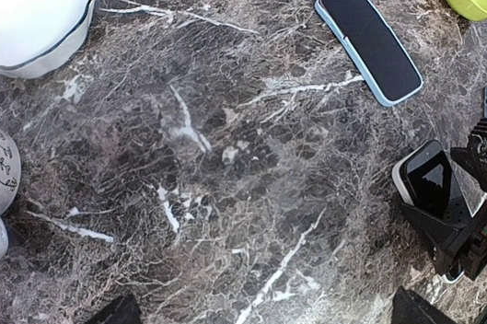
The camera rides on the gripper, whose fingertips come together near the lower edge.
- Does the phone seen at column 372, row 45 lie on the left-hand or right-hand side of the gripper?
= right
- How far does the arm still need to advance before the fingertips are even with the phone seen at column 372, row 45, in m?
= 0.285
- Looking at the wrist camera feed, what's the up/down separation between the phone seen at column 372, row 45 and the gripper's pointing line, in m?
= up: 0.059
